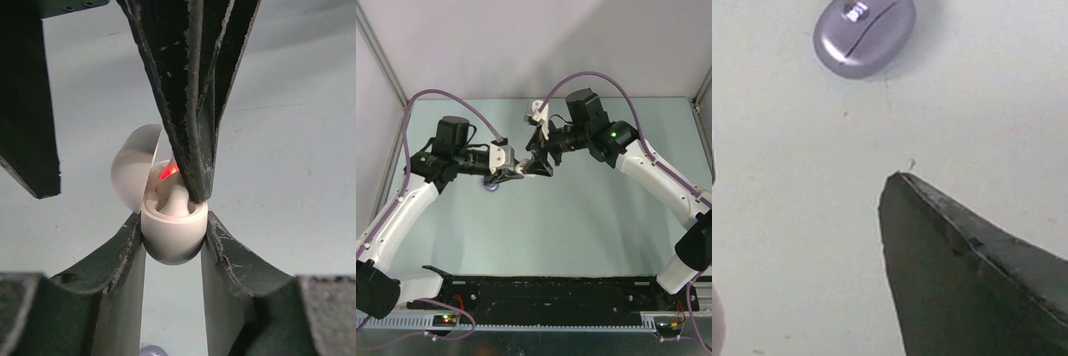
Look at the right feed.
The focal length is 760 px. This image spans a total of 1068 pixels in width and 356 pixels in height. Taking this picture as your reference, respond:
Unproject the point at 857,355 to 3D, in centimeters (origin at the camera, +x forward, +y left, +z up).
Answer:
(42.1, 2.0, -9.4)

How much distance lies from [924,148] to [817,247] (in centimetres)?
8.4

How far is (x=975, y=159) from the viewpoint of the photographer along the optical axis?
1.494 ft

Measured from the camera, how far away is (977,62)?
468 mm

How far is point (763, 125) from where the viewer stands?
436mm

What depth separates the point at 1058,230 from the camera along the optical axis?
1.497 feet

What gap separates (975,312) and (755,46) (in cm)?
36.2

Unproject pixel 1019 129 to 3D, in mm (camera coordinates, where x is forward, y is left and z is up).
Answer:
(464, -71, 29)

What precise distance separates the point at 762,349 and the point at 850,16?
190 mm

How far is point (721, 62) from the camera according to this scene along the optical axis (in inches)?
17.27

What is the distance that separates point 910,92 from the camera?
0.456 metres

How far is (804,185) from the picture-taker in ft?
1.422

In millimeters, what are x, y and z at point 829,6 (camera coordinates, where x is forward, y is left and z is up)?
(435, 35, 99)

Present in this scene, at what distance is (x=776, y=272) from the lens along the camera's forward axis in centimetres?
42.1

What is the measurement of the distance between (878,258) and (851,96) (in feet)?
0.309

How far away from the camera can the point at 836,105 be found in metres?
0.447

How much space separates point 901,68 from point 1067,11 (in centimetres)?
10.8
